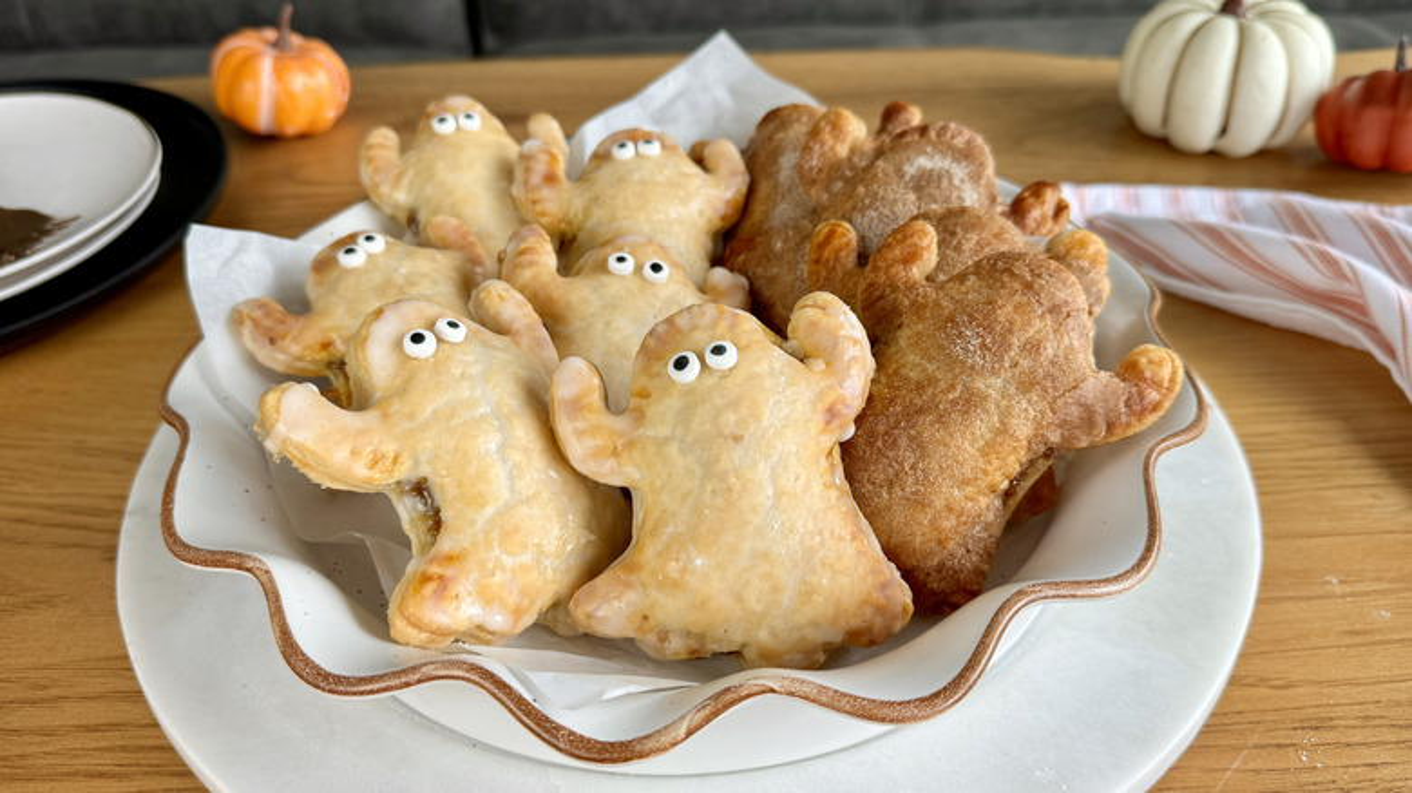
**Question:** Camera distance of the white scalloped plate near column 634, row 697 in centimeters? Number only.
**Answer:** 46.3

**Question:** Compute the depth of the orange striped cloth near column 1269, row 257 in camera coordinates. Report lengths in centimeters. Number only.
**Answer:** 67.3

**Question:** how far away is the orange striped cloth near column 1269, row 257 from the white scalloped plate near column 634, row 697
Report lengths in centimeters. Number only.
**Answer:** 36.1

